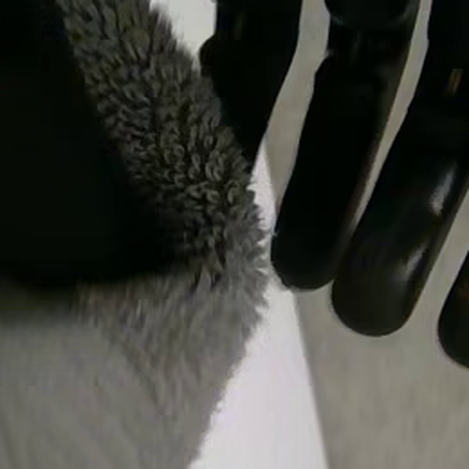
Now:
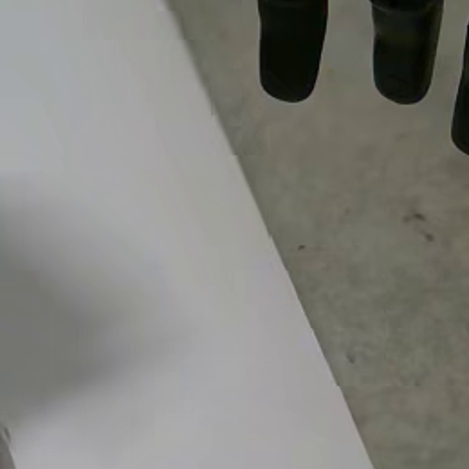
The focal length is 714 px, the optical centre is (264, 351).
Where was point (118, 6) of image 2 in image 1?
[251, 349]
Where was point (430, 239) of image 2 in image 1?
out of view
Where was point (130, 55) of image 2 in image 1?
[249, 394]
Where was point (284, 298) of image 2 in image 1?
out of view
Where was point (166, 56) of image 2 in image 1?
[284, 383]
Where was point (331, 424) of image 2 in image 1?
out of view
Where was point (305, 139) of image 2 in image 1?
out of view
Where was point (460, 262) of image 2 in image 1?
out of view
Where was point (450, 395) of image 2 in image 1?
out of view
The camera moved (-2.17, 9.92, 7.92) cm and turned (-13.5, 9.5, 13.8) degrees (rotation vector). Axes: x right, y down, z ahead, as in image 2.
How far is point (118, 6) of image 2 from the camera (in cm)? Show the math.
In image 1: (251, 349)
Lens distortion: small
Corrected for the turn = (251, 349) rotated by (13.5, -9.5, -13.8) degrees = (109, 195)
Shift in y = 195 − 6 = 189 px
Pixels from centre = 195 − 351 = -156 px
Depth = (focal length × move down − pixels from centre × move ahead) / shift = (714 × 9.92 − (-156) × 7.92) / 189 = (7082.88 − (-1235.52)) / 189 = 8318.4 / 189 = 44.0 cm
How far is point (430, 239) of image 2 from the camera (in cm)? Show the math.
In image 1: out of view, so can't triangulate
Depth ≈ 52.9 cm
